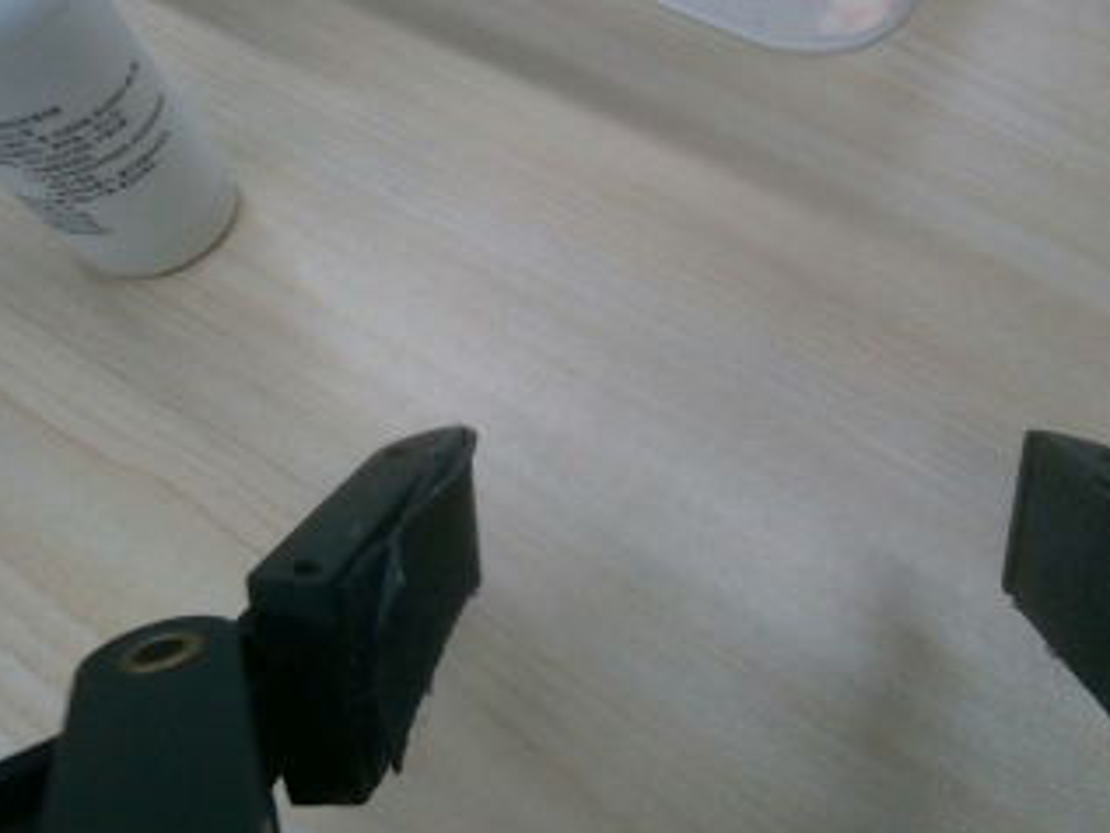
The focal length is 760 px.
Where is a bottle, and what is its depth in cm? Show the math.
Position in the image: (96, 148)
Edge pixels: (11, 191), (142, 46)
Apparent span = √((142 − 11)² + (191 − 46)²) = 195 px
Actual span ≈ 3.1 cm
Distance = focal length × actual span ÷ apparent span = 760 × 3.1 ÷ 195 = 12.1 cm
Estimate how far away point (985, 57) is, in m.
0.169
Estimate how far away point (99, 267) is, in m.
0.137
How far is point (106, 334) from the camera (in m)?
0.134
